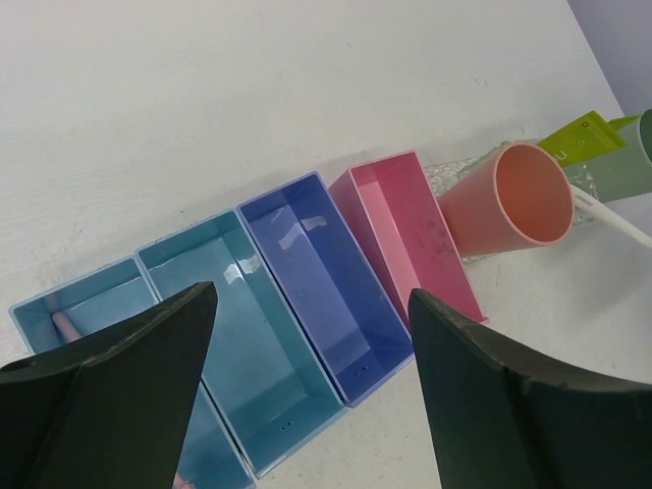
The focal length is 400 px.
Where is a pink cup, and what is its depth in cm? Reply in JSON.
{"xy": [512, 204], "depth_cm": 37.8}
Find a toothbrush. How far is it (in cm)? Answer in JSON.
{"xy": [589, 204], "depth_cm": 40.4}
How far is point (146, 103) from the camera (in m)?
0.35
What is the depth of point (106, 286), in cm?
29.5
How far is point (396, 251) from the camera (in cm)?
41.0
